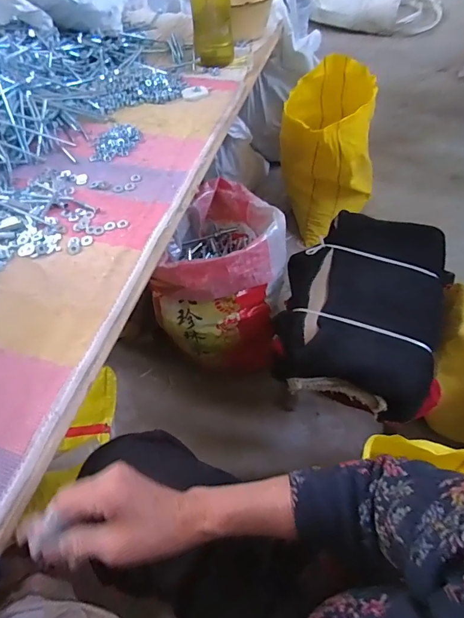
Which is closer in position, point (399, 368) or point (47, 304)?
point (47, 304)

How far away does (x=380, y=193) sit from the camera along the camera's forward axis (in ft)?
4.52

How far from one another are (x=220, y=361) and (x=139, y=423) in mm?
249

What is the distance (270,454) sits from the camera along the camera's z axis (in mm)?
926

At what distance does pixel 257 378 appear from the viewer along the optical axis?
38.83 inches

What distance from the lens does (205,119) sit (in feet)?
2.59

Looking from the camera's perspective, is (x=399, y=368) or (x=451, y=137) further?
(x=451, y=137)

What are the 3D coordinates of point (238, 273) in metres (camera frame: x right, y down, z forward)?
(0.012, -0.070, 0.725)

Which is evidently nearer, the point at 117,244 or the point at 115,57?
the point at 117,244

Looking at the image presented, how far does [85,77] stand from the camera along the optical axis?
0.86m

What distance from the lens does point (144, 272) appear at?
0.59 meters

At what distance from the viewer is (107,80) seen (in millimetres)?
844

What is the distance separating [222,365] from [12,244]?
556mm

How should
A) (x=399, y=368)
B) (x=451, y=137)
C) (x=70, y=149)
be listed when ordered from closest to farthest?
1. (x=399, y=368)
2. (x=70, y=149)
3. (x=451, y=137)

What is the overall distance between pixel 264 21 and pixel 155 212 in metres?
0.73

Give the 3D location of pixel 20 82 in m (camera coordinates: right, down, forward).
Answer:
(-0.438, -0.472, 0.777)

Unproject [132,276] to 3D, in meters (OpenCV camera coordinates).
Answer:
(-0.146, -0.051, 0.574)

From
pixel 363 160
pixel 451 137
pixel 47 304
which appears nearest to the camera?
pixel 47 304

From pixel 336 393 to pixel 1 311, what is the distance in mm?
531

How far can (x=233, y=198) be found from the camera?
840mm

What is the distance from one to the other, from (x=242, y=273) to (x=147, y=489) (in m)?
0.44

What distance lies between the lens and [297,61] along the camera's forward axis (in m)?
1.07

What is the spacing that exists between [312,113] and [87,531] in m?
1.13
